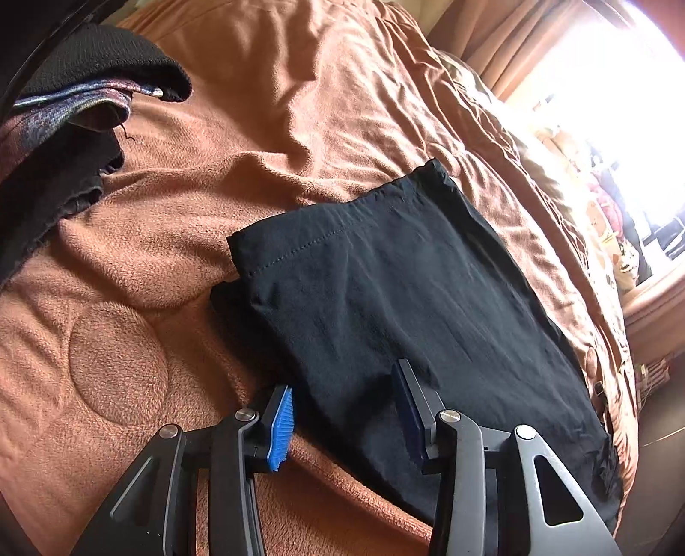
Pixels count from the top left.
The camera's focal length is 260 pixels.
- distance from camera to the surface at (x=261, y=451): 67 mm
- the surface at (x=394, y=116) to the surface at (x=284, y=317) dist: 291 mm
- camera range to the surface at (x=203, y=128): 151 mm
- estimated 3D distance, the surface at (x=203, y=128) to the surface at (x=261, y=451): 212 mm
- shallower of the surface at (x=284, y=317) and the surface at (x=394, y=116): the surface at (x=284, y=317)
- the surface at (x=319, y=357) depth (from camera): 110 mm
